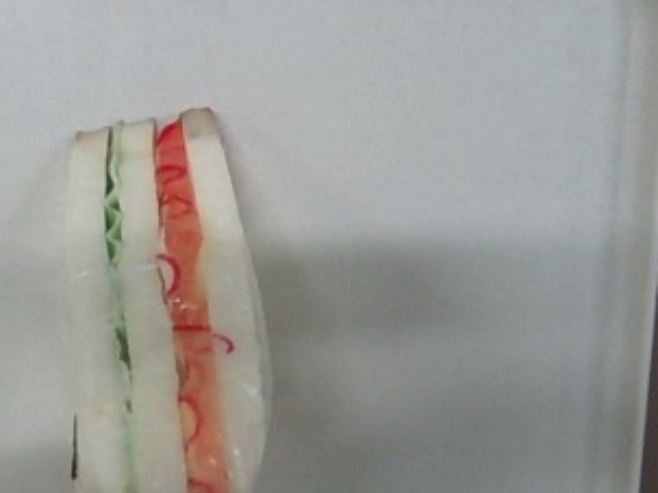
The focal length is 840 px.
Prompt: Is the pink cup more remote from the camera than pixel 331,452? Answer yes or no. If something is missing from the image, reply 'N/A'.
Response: N/A

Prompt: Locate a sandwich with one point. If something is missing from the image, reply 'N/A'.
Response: 161,359

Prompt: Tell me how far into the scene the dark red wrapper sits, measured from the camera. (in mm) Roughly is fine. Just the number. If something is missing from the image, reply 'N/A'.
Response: N/A

